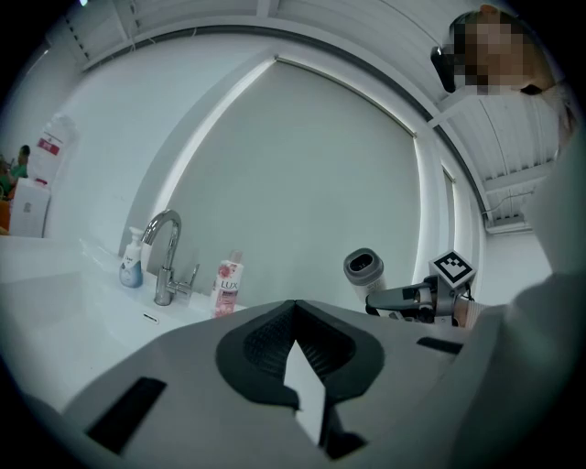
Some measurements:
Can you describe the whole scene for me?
A wide fisheye view shows a white sink area with a curved chrome faucet and bottles beside it, in front of a large pale panel with bright edges. A gripper fills the bottom of the view, and another device with a black-and-white square marker is on the right. A person with a blurred face leans in at the top right, under a white ceiling with beams.
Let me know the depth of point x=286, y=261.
Depth: 57.1 cm.
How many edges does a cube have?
Twelve
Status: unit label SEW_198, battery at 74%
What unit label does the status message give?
SEW_198
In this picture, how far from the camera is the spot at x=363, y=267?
21.3 cm from the camera.
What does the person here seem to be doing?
Someone seems to be using hand-held grippers to handle items at a sink.
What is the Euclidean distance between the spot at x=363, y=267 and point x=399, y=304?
Straight line: 8.1 cm.
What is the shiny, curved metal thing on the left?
A chrome faucet
